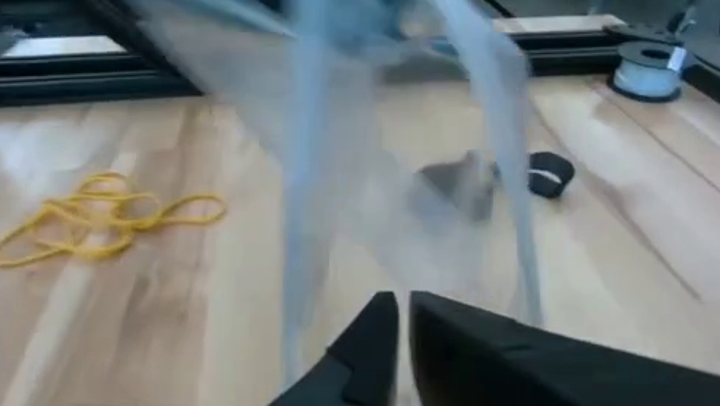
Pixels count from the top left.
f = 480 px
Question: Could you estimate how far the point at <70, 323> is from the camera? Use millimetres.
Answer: 242

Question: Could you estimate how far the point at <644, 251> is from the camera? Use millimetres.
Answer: 288

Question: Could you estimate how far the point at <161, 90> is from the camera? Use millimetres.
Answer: 449

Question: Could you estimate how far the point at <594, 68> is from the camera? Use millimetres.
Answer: 497

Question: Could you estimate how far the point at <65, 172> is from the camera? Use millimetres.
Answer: 353

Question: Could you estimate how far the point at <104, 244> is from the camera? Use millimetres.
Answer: 290

